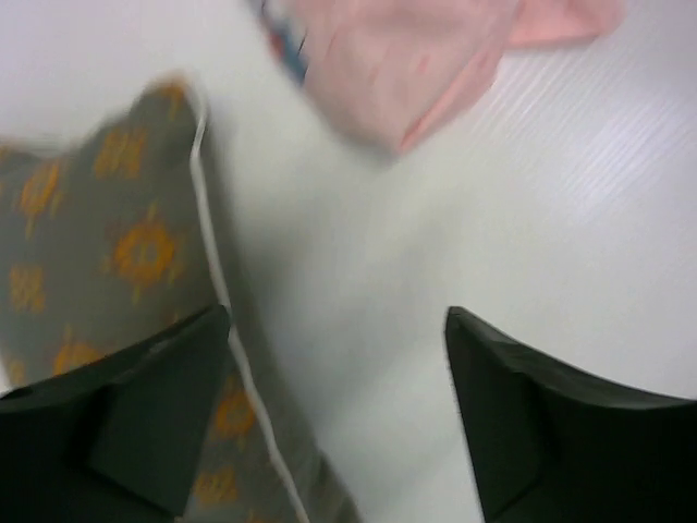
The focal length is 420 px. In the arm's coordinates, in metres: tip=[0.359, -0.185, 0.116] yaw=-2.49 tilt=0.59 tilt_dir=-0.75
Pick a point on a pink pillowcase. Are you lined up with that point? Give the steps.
Pink pillowcase: pixel (390, 68)
Going straight down, the gripper lands at: (359, 240)
Offset right in the picture ≈ 0.018 m
Offset up in the picture ≈ 0.092 m
Picture right, in the arm's axes = (cos(yaw), sin(yaw)) = (cos(-2.49), sin(-2.49)) = (-0.795, -0.606)
Picture up, in the arm's axes = (-sin(yaw), cos(yaw)) = (0.606, -0.795)
Move = offset right × picture right + offset up × picture up = 0.018 × (-0.795, -0.606) + 0.092 × (0.606, -0.795) = (0.041, -0.084) m
Goal = tip + move = (0.359, -0.185) + (0.041, -0.084) = (0.400, -0.269) m
Length of the move = √(0.041² + (-0.084)²) = 0.093 m
Lined up (within 0.02 m)? 0.093 ≥ 0.02, so no
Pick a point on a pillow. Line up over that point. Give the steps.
Pillow: pixel (110, 255)
Going straight down, the gripper lands at: (359, 240)
Offset right in the picture ≈ -0.103 m
Offset up in the picture ≈ 0.012 m, after correcting for the viewing angle (in raw pixels, the point is below the landing spot)
Picture right, in the arm's axes = (cos(yaw), sin(yaw)) = (cos(-2.49), sin(-2.49)) = (-0.795, -0.606)
Picture up, in the arm's axes = (-sin(yaw), cos(yaw)) = (0.606, -0.795)
Move = offset right × picture right + offset up × picture up = -0.103 × (-0.795, -0.606) + 0.012 × (0.606, -0.795) = (0.089, 0.053) m
Goal = tip + move = (0.359, -0.185) + (0.089, 0.053) = (0.448, -0.132) m
Length of the move = √(0.089² + 0.053²) = 0.104 m
Lined up already (within 0.02 m)? 0.104 ≥ 0.02, so no
